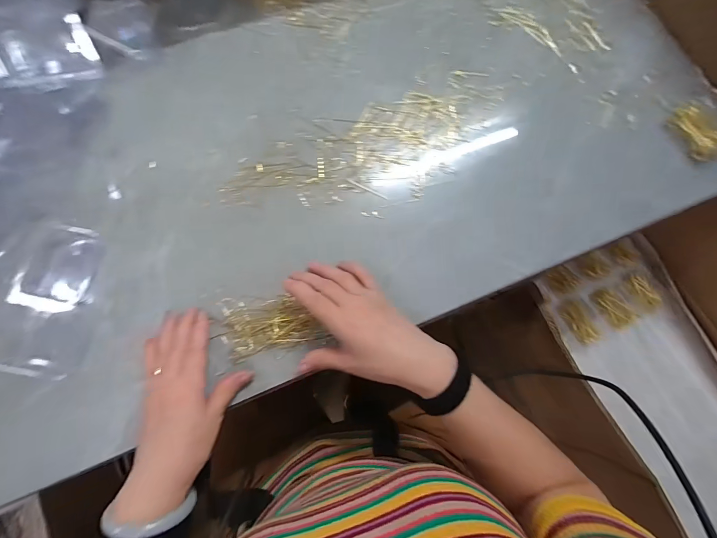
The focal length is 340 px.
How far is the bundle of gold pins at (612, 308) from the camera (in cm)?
57.7
